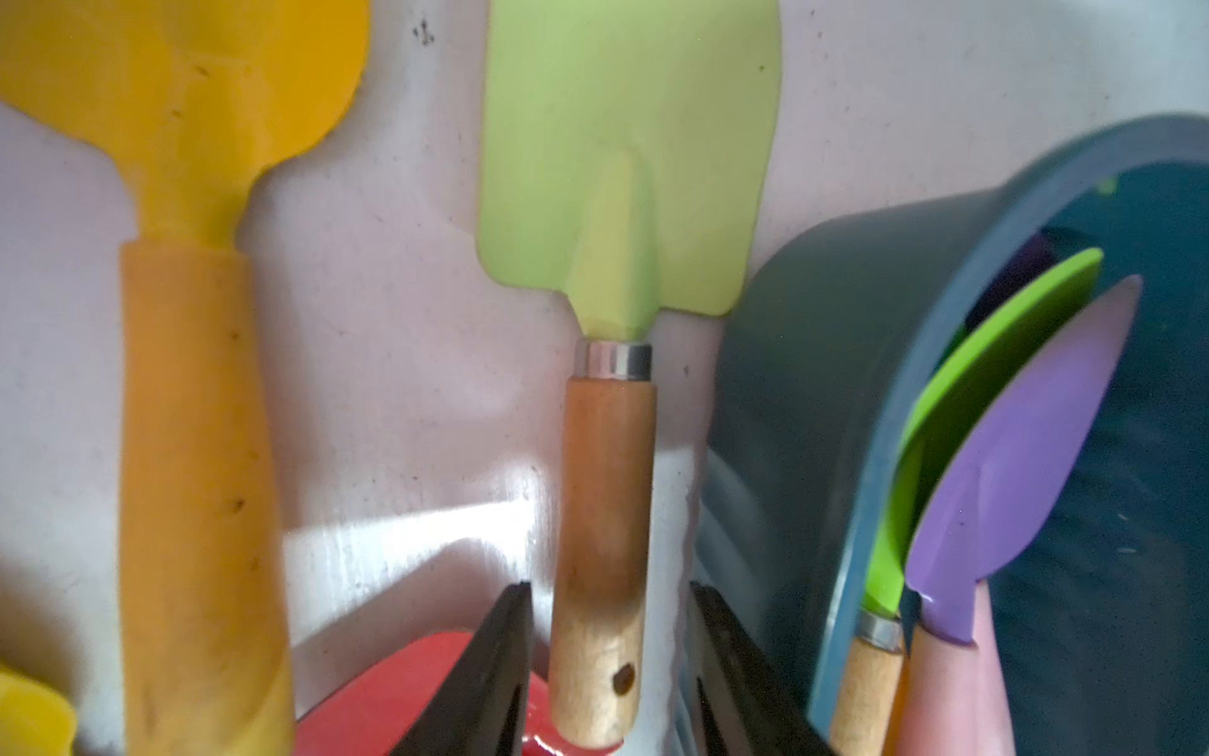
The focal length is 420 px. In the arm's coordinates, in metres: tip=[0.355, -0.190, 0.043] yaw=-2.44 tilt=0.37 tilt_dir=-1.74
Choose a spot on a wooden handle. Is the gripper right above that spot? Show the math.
Wooden handle: pixel (606, 496)
Going straight down, the gripper lands at: (605, 607)
Error right in the image ≈ 0.002 m
Error up in the image ≈ 0.023 m
Image right, in the arm's axes = (cos(yaw), sin(yaw)) = (cos(-2.44), sin(-2.44)) = (-0.764, -0.645)
Image up, in the arm's axes = (-sin(yaw), cos(yaw)) = (0.645, -0.764)
Move = error right * image right + error up * image up = 0.002 * (-0.764, -0.645) + 0.023 * (0.645, -0.764) = (0.013, -0.019) m
Target = tip + move = (0.355, -0.190) + (0.013, -0.019) = (0.368, -0.209) m
Length of the move = sqrt(0.013^2 + (-0.019)^2) = 0.023 m
Lined up (within 0.02 m)? 0.023 >= 0.02, so no
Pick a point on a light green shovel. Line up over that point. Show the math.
Light green shovel: pixel (629, 163)
Going straight down, the gripper lands at: (605, 607)
Error right in the image ≈ 0.015 m
Error up in the image ≈ 0.093 m
Image right, in the arm's axes = (cos(yaw), sin(yaw)) = (cos(-2.44), sin(-2.44)) = (-0.764, -0.645)
Image up, in the arm's axes = (-sin(yaw), cos(yaw)) = (0.645, -0.764)
Move = error right * image right + error up * image up = 0.015 * (-0.764, -0.645) + 0.093 * (0.645, -0.764) = (0.049, -0.081) m
Target = tip + move = (0.355, -0.190) + (0.049, -0.081) = (0.404, -0.271) m
Length of the move = sqrt(0.049^2 + (-0.081)^2) = 0.095 m
Lined up already (within 0.02 m)? 0.095 >= 0.02, so no
